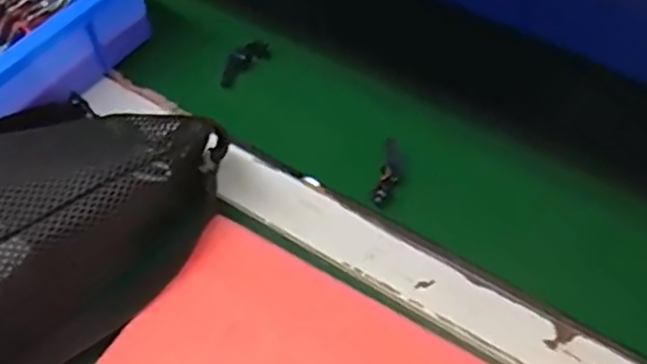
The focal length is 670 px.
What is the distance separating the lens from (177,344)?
0.398 metres

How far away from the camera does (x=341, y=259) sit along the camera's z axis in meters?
0.435

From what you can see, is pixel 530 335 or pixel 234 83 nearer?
pixel 530 335

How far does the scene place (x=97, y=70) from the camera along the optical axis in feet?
1.709

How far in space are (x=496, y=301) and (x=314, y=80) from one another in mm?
234

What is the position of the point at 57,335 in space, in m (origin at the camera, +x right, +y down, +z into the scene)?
(-0.159, 0.092, 0.398)

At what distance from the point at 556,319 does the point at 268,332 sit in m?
0.175

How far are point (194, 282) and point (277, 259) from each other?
2.13 inches

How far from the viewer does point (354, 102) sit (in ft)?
1.802

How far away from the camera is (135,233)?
0.410 m

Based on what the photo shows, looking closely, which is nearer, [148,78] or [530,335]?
[530,335]

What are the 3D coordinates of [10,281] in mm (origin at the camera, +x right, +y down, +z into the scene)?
(-176, 56, 374)

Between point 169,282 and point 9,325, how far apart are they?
0.306ft

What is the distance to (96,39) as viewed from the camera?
495 mm

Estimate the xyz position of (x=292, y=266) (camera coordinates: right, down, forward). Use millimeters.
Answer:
(-20, 54, 428)

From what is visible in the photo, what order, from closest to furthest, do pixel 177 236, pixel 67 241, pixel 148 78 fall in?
pixel 67 241 < pixel 177 236 < pixel 148 78

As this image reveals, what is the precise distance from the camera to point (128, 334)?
1.315 ft

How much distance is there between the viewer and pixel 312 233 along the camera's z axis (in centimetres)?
44.5

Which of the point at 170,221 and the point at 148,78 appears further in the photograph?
the point at 148,78

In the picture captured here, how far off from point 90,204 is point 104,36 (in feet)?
0.553

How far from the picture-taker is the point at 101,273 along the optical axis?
1.325 feet

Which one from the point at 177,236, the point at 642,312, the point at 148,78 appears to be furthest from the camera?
the point at 148,78

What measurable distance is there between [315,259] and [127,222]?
0.120m
